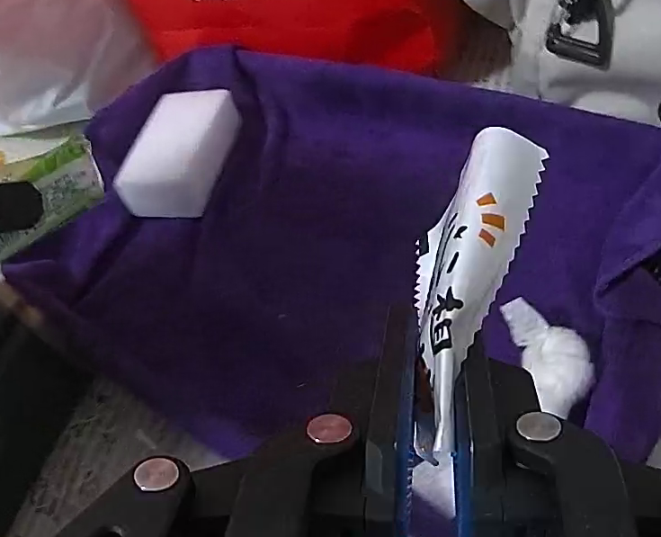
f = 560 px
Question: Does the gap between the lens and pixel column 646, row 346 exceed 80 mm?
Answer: Yes

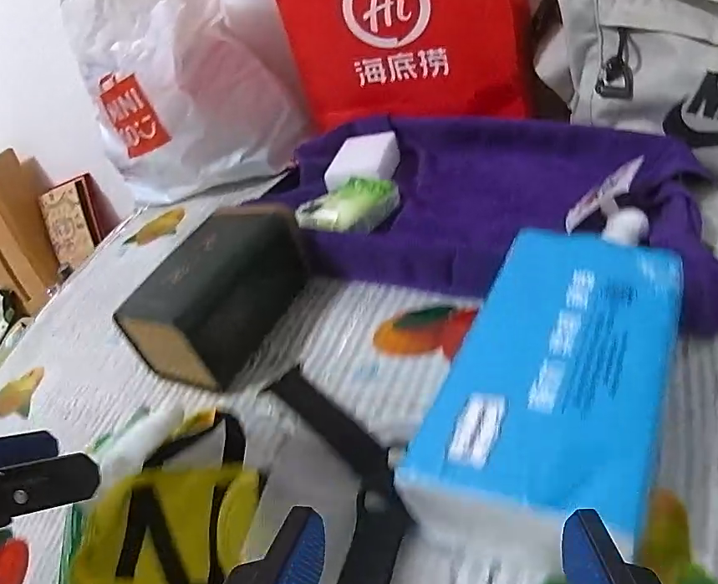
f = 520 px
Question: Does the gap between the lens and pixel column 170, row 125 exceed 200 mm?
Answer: Yes

